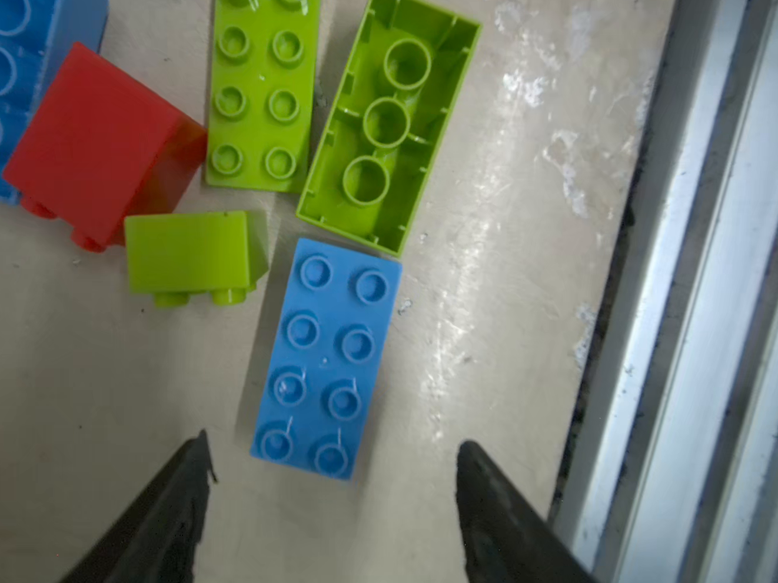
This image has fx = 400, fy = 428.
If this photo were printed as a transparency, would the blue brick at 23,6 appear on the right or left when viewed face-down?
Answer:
right
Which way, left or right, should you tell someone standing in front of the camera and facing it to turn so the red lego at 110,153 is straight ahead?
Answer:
right
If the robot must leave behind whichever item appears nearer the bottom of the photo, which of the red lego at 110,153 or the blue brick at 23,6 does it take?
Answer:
the blue brick
